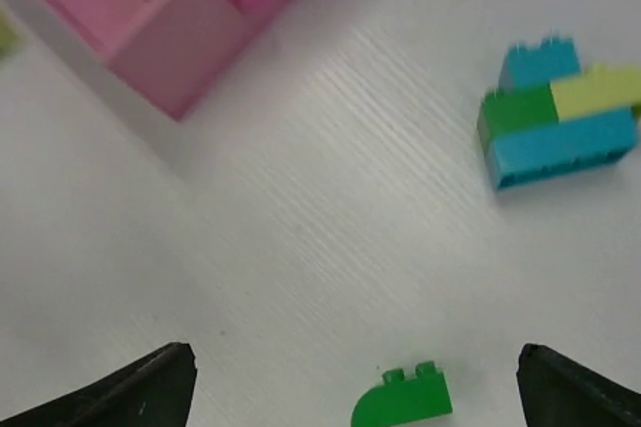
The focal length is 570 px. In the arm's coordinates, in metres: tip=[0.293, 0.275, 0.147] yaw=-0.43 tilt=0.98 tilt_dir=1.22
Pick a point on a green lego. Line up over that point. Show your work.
Green lego: pixel (397, 401)
Where the gripper would land: (390, 350)
Offset right in the picture ~ 0.006 m
Offset up in the picture ~ -0.023 m
Picture right, in the arm's axes = (cos(yaw), sin(yaw)) = (cos(-0.43), sin(-0.43)) = (0.909, -0.417)
Picture up, in the arm's axes = (-sin(yaw), cos(yaw)) = (0.417, 0.909)
Move = offset right * picture right + offset up * picture up = 0.006 * (0.909, -0.417) + (-0.023) * (0.417, 0.909) = (-0.004, -0.023) m
Goal = tip + move = (0.293, 0.275) + (-0.004, -0.023) = (0.289, 0.252) m
Distance to move = sqrt((-0.004)**2 + (-0.023)**2) = 0.023 m
Lined up to begin with (within 0.02 m)? 0.023 >= 0.02, so no
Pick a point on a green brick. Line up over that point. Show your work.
Green brick: pixel (519, 109)
Where the gripper would land: (390, 350)
Offset right in the picture ~ 0.064 m
Offset up in the picture ~ 0.110 m
Picture right, in the arm's axes = (cos(yaw), sin(yaw)) = (cos(-0.43), sin(-0.43)) = (0.909, -0.417)
Picture up, in the arm's axes = (-sin(yaw), cos(yaw)) = (0.417, 0.909)
Move = offset right * picture right + offset up * picture up = 0.064 * (0.909, -0.417) + 0.110 * (0.417, 0.909) = (0.104, 0.073) m
Goal = tip + move = (0.293, 0.275) + (0.104, 0.073) = (0.397, 0.348) m
Distance to move = sqrt(0.104**2 + 0.073**2) = 0.127 m
Lined up to begin with (within 0.02 m)? 0.127 >= 0.02, so no
